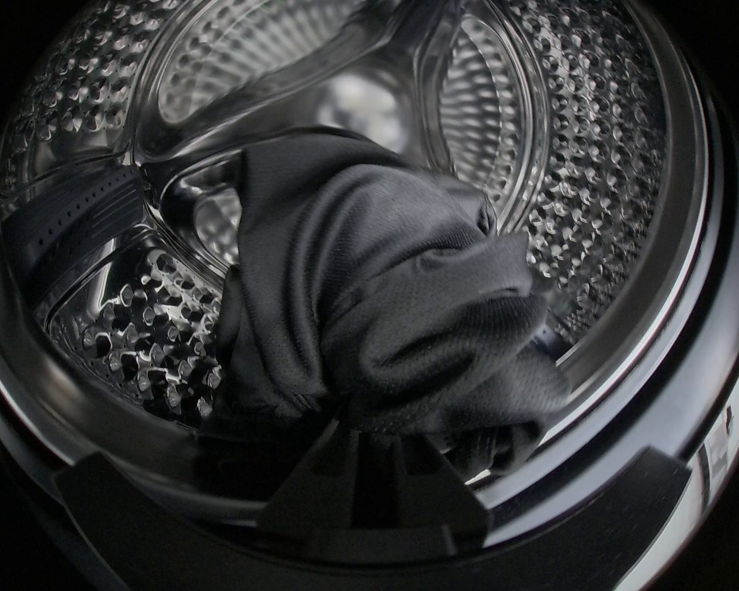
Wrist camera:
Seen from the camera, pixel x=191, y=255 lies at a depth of 183 mm.
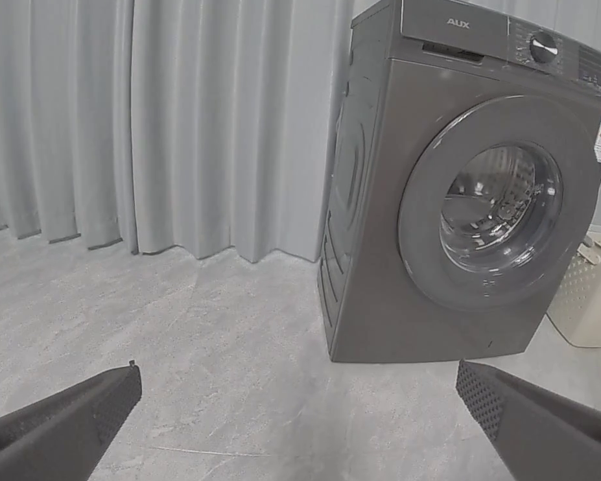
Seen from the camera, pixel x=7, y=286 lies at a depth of 883 mm.
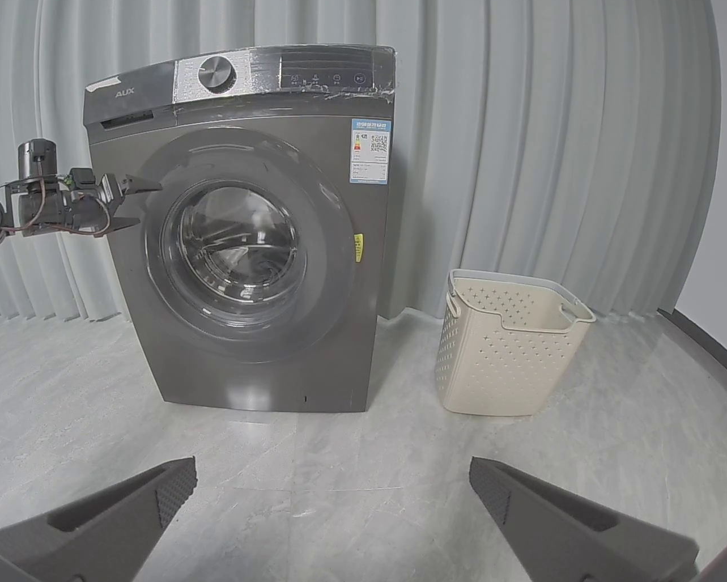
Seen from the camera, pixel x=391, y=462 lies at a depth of 650 mm.
